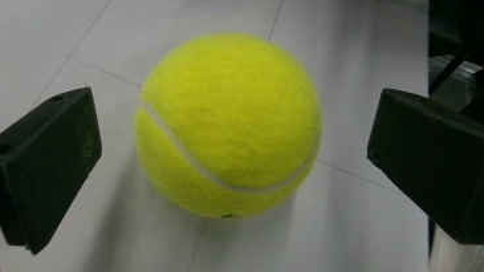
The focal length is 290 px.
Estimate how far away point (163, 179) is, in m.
0.091
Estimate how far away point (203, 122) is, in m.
0.080
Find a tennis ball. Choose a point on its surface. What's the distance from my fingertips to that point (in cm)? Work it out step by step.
Where the fingertips would meet: pixel (228, 112), depth ≈ 10.8 cm
Tennis ball: pixel (228, 118), depth ≈ 7.9 cm
Forward = object depth - fingertip depth = 7.9 - 10.8 = -2.9 cm
Right of the fingertips ≈ -0.1 cm
Down from the fingertips ≈ 0.3 cm
Distance = sqrt(forward^2 + right^2 + down^2) = sqrt((-2.9)^2 + (-0.1)^2 + 0.3^2) = 2.9 cm
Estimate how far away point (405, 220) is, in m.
0.144
